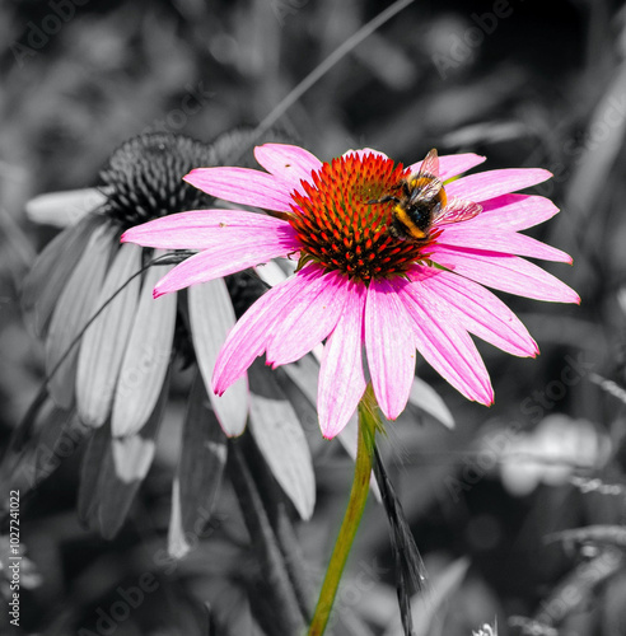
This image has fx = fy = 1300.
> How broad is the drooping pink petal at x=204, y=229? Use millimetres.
8 millimetres
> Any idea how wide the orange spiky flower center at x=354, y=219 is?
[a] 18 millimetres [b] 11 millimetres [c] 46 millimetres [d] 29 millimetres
d
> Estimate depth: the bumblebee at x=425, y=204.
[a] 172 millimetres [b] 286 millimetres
b
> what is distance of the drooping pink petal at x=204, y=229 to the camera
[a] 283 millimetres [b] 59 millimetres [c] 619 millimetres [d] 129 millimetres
a
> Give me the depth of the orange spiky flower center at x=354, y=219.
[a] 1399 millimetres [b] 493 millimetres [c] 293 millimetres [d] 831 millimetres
c
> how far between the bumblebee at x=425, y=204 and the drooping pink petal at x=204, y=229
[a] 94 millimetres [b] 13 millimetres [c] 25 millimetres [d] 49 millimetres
d
